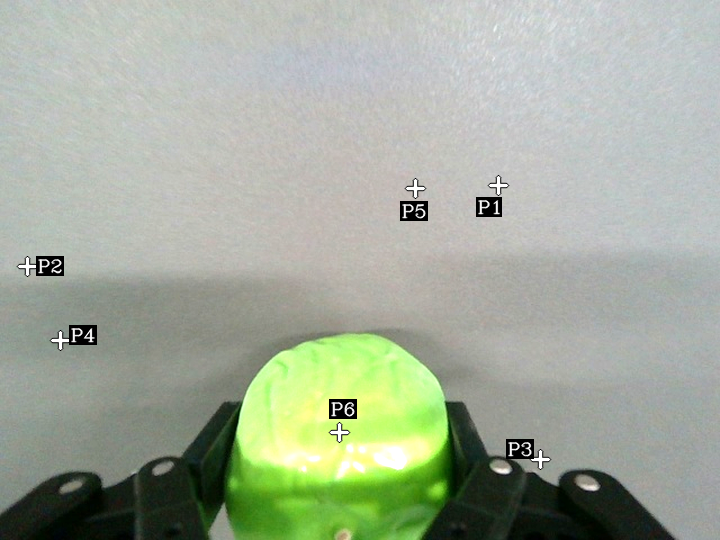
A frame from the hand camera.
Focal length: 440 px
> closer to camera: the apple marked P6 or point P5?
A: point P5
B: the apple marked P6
B
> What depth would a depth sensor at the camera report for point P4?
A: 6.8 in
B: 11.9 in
A
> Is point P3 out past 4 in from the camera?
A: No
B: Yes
B
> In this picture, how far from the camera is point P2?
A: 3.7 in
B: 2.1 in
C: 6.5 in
C
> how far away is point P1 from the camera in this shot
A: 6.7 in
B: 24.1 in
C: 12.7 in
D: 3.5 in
A
